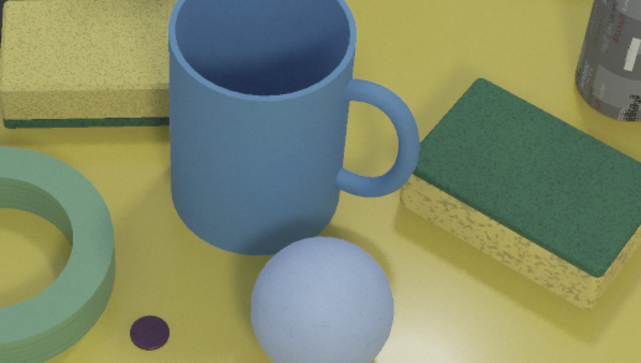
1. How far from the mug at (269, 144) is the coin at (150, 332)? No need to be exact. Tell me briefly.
About 11 centimeters, straight-line.
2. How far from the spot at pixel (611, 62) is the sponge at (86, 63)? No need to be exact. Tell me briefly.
About 26 centimeters, straight-line.
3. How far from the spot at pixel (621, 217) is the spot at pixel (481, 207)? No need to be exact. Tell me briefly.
About 7 centimeters, straight-line.
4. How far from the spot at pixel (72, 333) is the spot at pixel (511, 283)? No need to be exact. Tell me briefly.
About 21 centimeters, straight-line.
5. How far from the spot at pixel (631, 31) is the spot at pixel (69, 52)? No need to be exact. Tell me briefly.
About 28 centimeters, straight-line.
